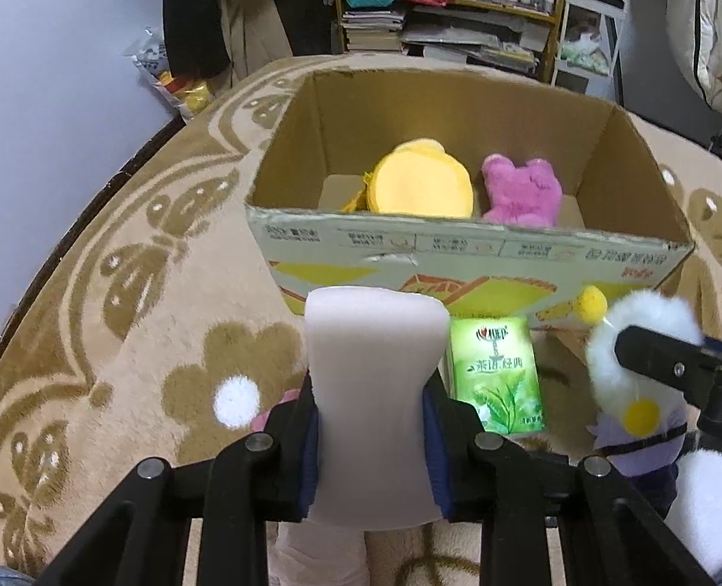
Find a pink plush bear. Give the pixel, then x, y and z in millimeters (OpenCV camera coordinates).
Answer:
(523, 190), at (116, -73, 235)

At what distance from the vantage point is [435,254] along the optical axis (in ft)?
0.559

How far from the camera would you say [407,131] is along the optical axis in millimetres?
267

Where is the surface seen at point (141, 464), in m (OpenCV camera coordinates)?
(-0.052, 0.041, 0.068)

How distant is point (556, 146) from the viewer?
0.251 meters

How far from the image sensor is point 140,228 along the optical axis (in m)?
0.325

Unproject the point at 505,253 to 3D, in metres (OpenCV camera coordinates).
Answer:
(0.069, -0.019, 0.163)

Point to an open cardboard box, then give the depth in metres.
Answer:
(472, 255), 0.167 metres

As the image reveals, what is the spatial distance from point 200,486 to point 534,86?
291 millimetres

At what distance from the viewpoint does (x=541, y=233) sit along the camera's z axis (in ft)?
0.478

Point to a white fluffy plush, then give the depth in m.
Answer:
(609, 370), 0.128 m

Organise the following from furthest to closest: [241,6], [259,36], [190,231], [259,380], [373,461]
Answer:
1. [259,36]
2. [241,6]
3. [190,231]
4. [259,380]
5. [373,461]

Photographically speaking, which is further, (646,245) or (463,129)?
(463,129)

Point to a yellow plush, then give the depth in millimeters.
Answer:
[419, 184], 247 millimeters

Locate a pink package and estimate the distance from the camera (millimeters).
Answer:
(319, 573), 145 millimeters

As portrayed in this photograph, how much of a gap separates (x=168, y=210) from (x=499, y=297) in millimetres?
326

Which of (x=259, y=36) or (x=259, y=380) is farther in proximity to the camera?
(x=259, y=36)

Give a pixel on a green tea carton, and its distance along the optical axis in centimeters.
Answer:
[496, 373], 19.7 centimeters

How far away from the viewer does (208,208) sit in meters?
0.318

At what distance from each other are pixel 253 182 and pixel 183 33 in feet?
3.361

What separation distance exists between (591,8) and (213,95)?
1.208m

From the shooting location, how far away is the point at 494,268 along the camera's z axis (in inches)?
6.91

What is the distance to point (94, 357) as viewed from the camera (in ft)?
0.821
